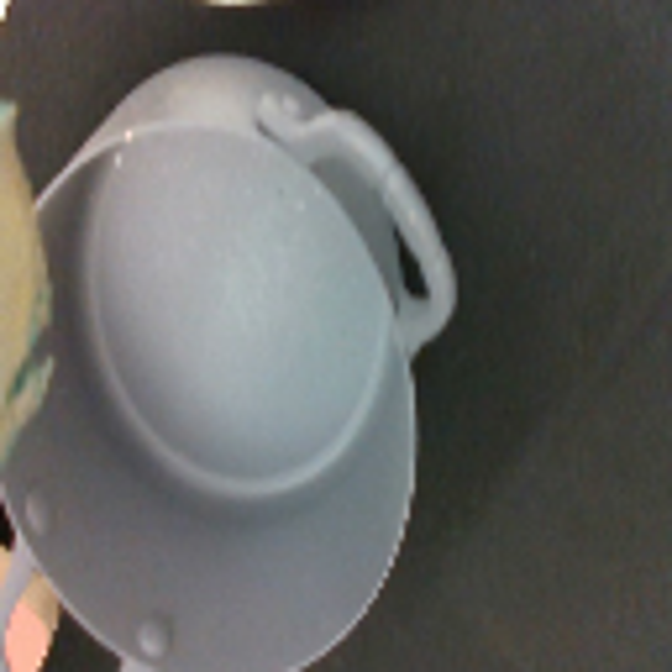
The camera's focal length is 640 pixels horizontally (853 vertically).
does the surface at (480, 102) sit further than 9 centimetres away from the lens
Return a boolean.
true
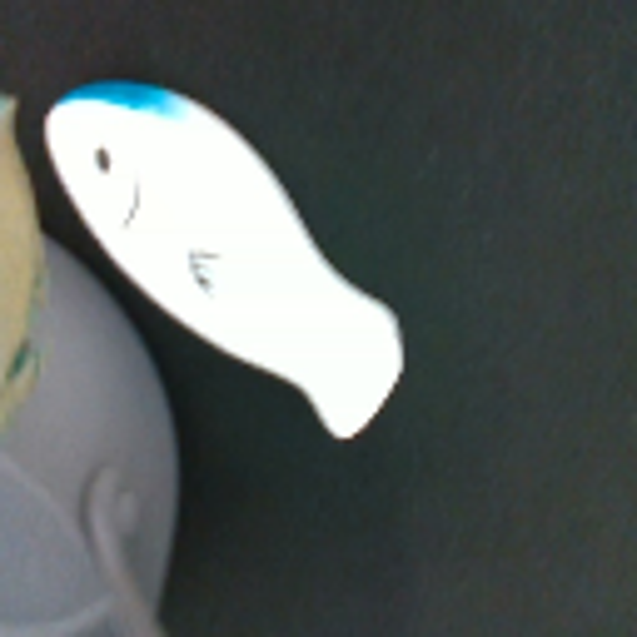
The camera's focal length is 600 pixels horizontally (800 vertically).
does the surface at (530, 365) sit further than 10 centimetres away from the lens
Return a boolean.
true
